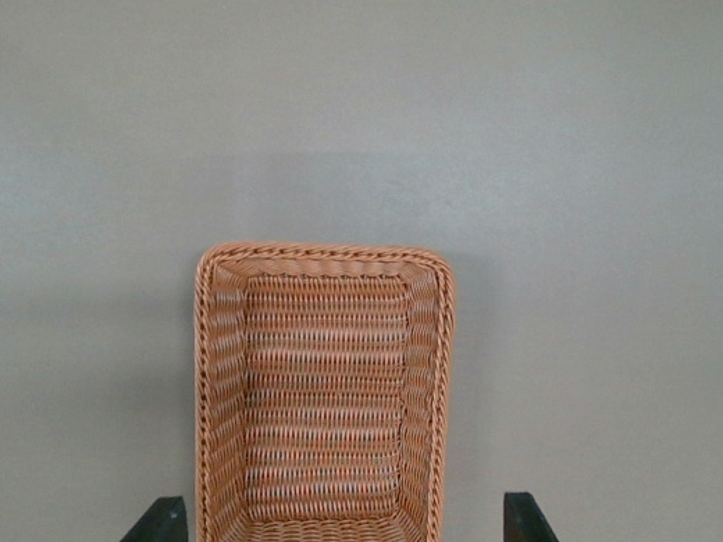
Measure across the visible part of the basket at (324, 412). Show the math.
True span ~ 24.3 cm
Edge pixels: (195, 411), (445, 411)
Span in pixels = 445 - 195 = 250 px
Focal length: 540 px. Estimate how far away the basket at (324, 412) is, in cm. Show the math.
Distance = focal length * true span / span in pixels = 540 * 24.3 / 250 = 52.5 cm
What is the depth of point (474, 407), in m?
0.593
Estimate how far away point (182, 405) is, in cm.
57.4
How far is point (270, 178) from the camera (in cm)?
54.9
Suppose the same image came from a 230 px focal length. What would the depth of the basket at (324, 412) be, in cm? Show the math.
Distance = focal length * true span / span in pixels = 230 * 24.3 / 250 = 22.4 cm
